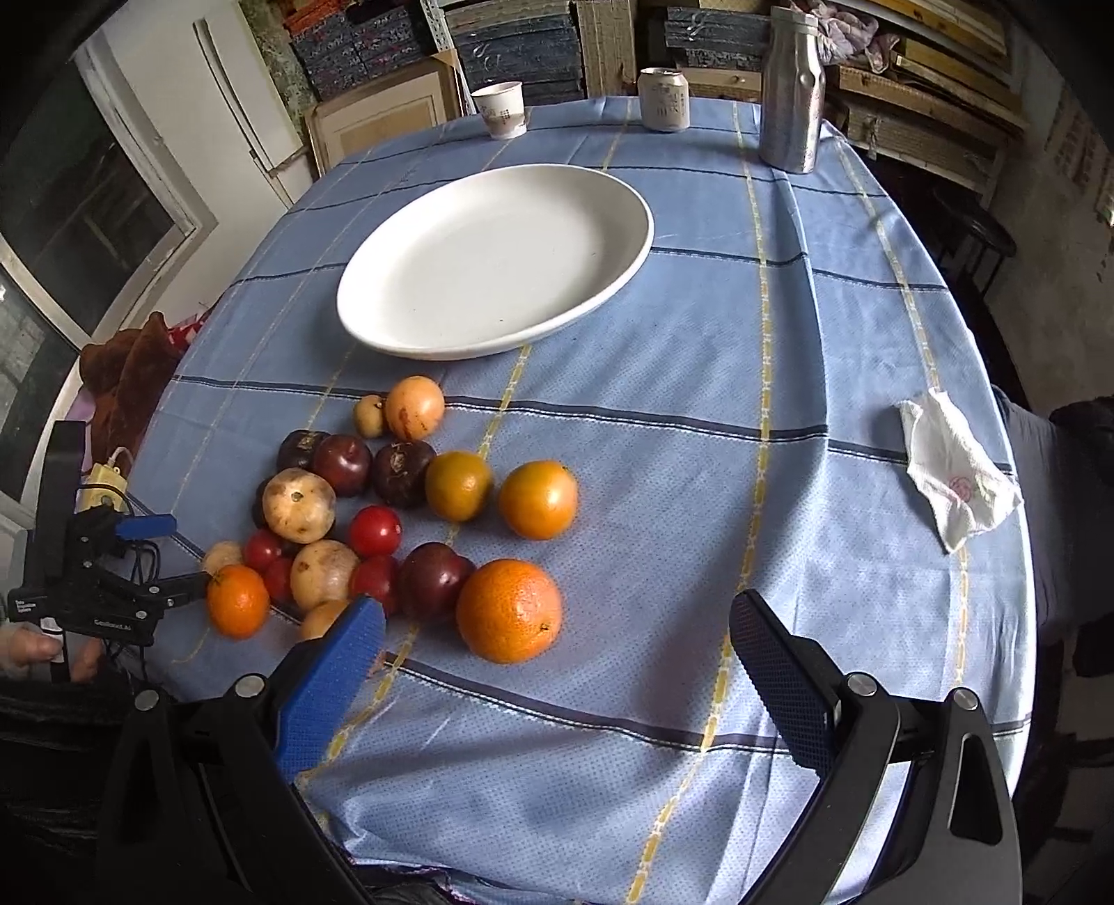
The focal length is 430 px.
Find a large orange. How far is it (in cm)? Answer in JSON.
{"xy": [508, 608], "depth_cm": 16.7}
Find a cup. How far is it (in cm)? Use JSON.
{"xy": [500, 108], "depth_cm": 42.4}
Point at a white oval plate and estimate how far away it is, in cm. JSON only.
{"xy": [496, 259], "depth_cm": 31.9}
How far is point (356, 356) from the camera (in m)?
0.31
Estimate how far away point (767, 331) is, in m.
0.25
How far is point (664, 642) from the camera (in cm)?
18.5
